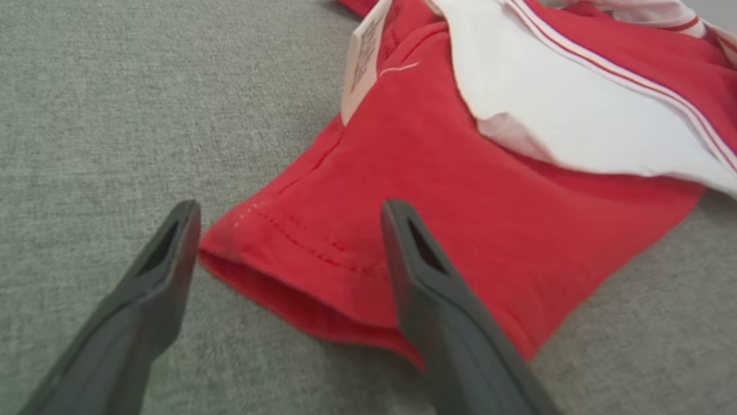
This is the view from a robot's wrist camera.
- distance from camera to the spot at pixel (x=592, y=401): 125 mm
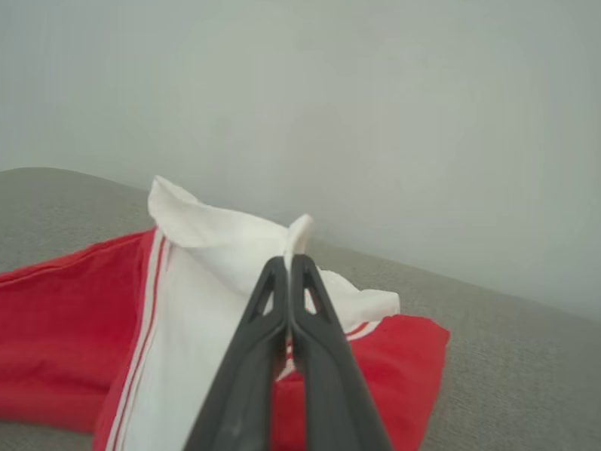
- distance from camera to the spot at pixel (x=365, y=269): 328 mm
